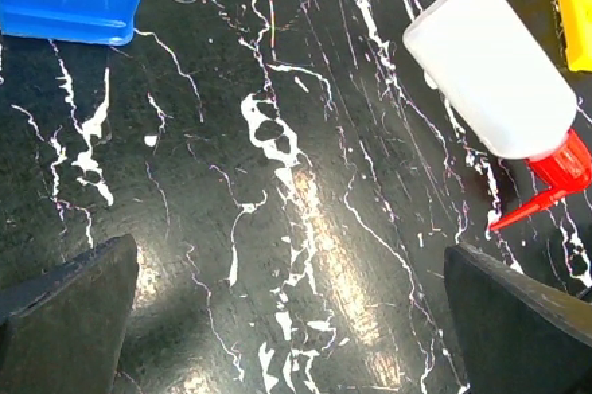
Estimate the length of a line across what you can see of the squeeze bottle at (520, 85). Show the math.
Real size: about 6.2 cm
Edge pixels: (460, 114), (556, 69)
Apparent size = sqrt((556 - 460)^2 + (114 - 69)^2) = 106 px
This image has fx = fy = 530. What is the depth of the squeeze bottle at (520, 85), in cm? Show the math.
Distance from the camera = focal length * real size / apparent size = 530 * 6.2 / 106 = 31.0 cm
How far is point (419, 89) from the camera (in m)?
0.332
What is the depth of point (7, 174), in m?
0.219
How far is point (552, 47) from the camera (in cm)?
40.3
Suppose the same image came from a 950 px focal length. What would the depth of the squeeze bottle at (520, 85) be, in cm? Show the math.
Distance from the camera = focal length * real size / apparent size = 950 * 6.2 / 106 = 55.6 cm
